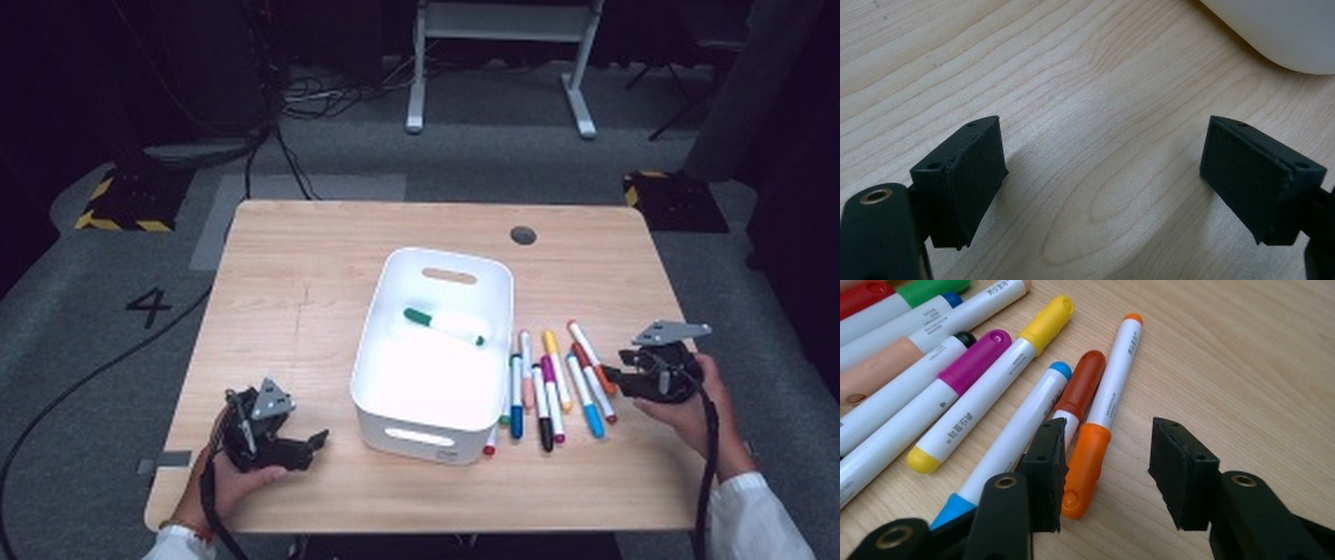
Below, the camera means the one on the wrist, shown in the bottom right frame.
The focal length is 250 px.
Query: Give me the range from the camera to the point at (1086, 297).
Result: roughly 7.4 inches
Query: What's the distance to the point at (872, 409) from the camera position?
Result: roughly 4.9 inches
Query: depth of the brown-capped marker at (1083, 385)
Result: roughly 5.6 inches
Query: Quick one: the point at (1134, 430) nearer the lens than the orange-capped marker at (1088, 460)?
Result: no
